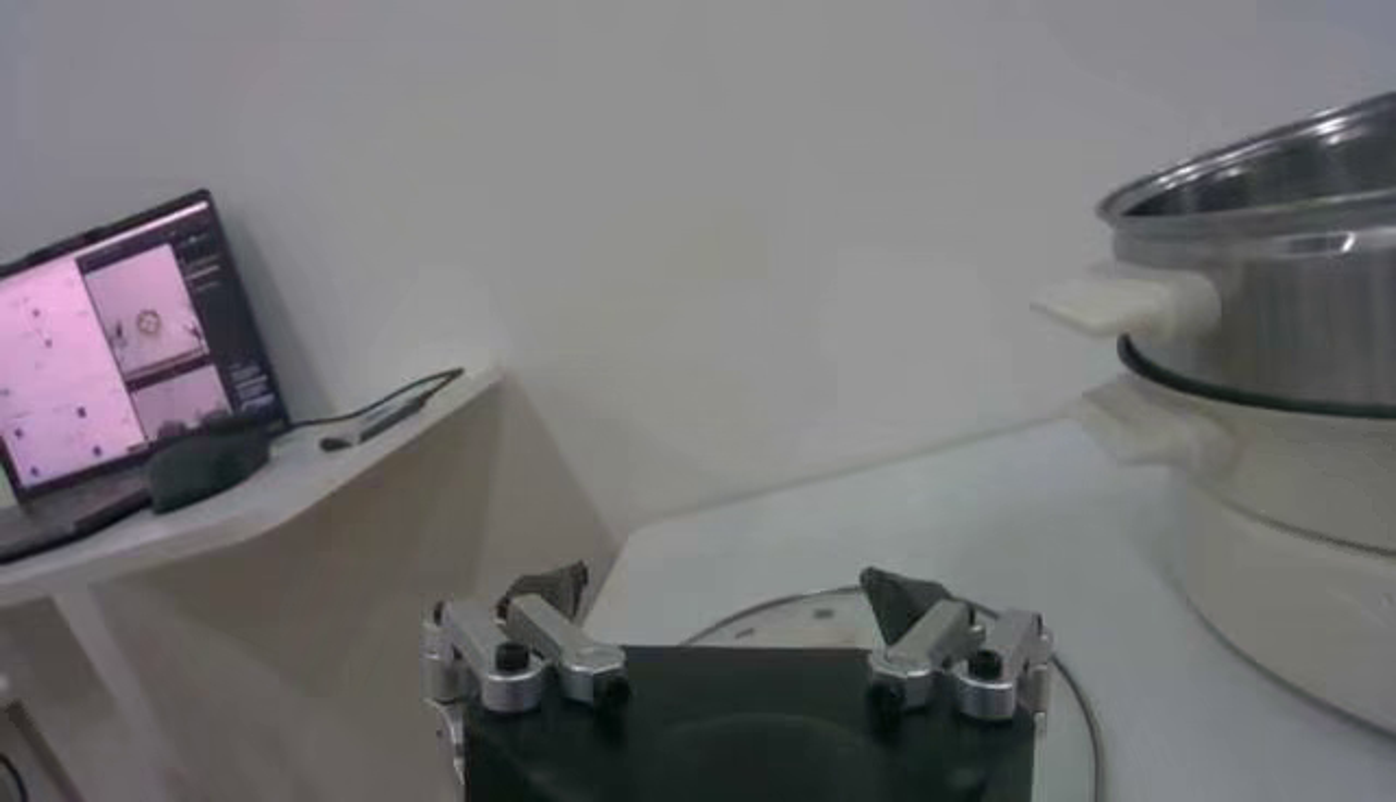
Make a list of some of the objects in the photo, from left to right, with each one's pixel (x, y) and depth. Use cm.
black laptop: [125, 341]; 75.9 cm
black computer mouse: [197, 467]; 52.0 cm
white electric steamer pot: [1246, 295]; 25.9 cm
stainless steel steamer basket: [1259, 271]; 25.1 cm

